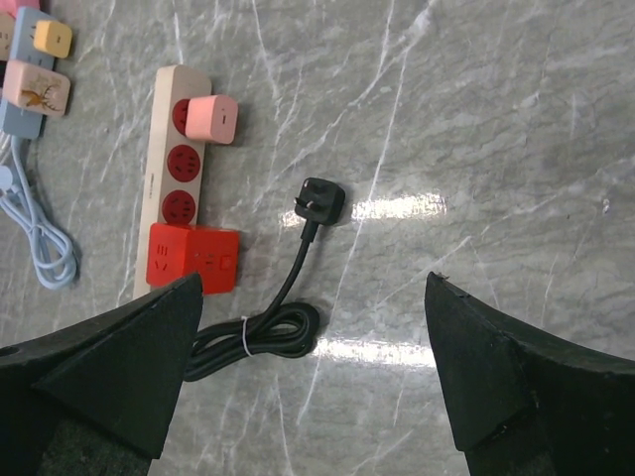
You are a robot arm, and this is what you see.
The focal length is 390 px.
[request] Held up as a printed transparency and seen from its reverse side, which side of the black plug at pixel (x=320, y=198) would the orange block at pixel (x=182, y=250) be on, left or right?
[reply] right
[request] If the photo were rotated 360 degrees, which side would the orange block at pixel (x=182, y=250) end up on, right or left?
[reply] left
